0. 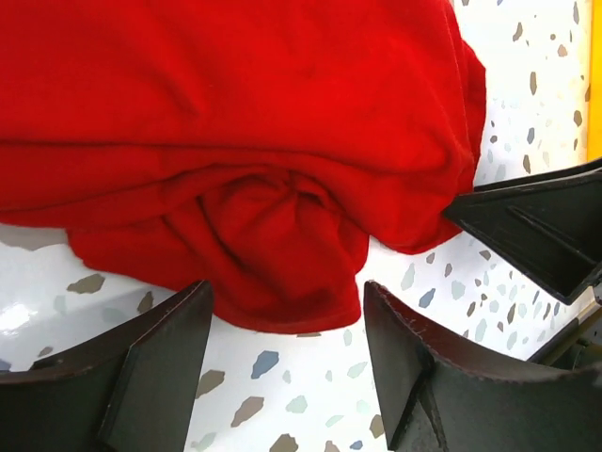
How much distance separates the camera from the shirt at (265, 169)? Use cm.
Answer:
15.1
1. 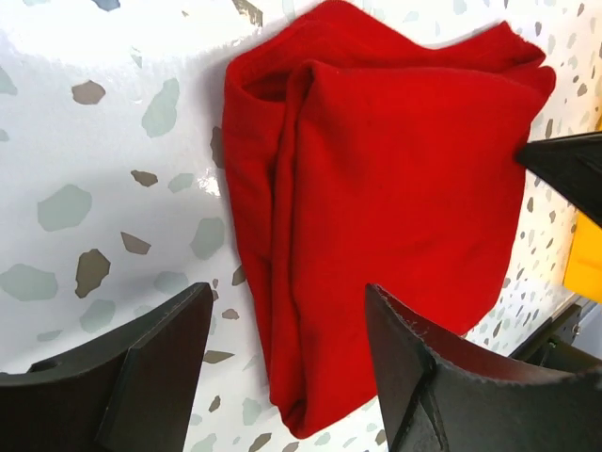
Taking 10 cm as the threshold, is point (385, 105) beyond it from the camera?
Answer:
Yes
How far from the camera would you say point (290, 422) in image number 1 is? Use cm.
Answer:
21.4
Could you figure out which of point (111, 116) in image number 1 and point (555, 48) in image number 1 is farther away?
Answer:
point (555, 48) in image number 1
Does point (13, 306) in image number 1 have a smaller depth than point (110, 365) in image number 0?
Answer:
No
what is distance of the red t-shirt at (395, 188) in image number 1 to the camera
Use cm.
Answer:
20.0
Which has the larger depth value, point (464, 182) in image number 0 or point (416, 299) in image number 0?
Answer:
point (416, 299) in image number 0
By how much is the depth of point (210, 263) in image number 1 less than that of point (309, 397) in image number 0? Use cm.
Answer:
4.6
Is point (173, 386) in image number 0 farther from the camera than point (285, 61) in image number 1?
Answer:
No
